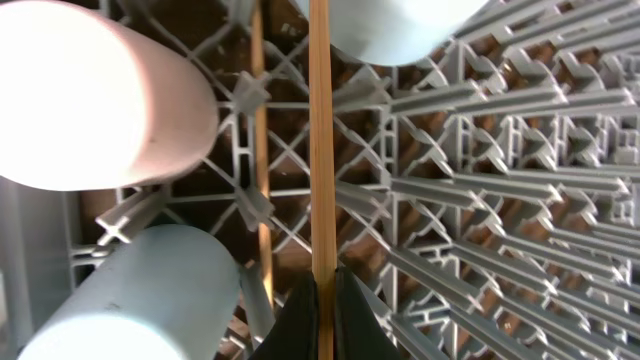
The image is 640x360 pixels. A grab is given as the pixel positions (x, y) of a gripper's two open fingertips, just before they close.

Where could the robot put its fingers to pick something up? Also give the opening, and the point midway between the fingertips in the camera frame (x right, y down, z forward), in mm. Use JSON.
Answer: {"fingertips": [[413, 301], [463, 259]], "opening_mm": 40, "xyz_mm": [71, 59, 189]}

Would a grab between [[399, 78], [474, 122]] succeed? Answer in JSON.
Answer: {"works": true}

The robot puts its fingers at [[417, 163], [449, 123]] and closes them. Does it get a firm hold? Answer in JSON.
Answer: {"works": false, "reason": "finger_hits_object"}

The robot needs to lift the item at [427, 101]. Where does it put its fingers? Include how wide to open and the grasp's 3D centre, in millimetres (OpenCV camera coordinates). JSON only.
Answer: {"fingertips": [[435, 46], [441, 149]], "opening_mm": 56, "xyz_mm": [68, -44, 180]}

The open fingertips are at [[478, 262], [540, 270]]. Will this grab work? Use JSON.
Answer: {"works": true}

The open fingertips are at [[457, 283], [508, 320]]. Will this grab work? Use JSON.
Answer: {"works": false, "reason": "misses"}

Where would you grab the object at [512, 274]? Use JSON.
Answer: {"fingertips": [[485, 244], [527, 291]]}

